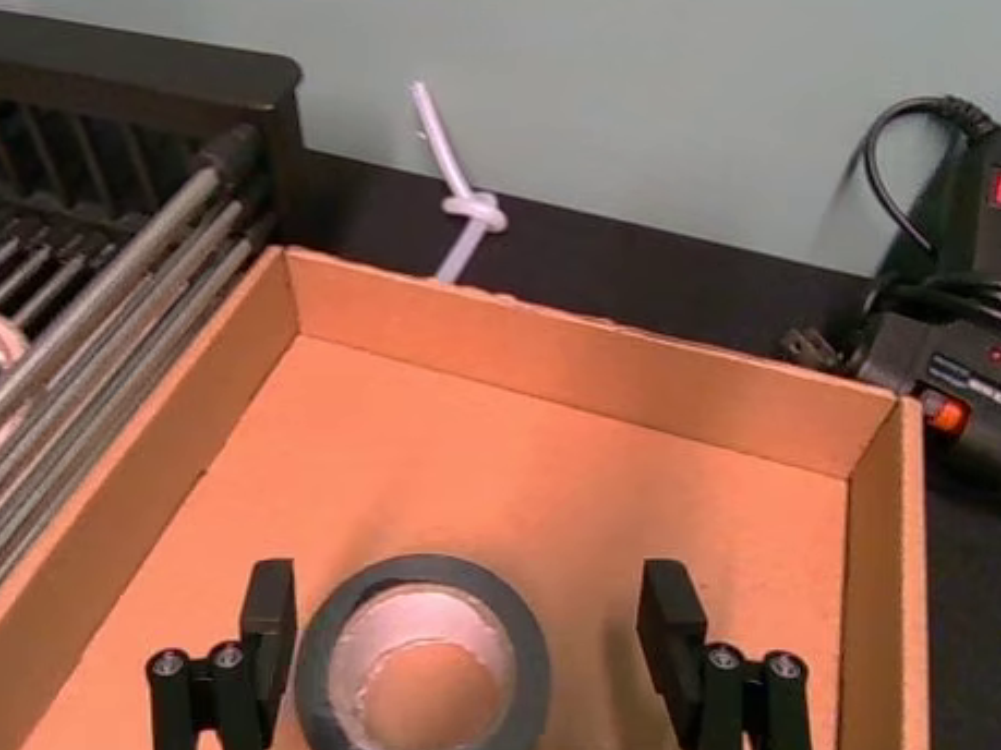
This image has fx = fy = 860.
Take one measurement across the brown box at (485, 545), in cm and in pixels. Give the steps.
Physical span ≈ 21.5 cm
Opposite edges: (38, 545), (923, 545)
Span in pixels = 923 - 38 = 885 px
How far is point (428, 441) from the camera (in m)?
0.279
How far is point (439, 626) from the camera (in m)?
0.225
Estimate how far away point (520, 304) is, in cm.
26.8
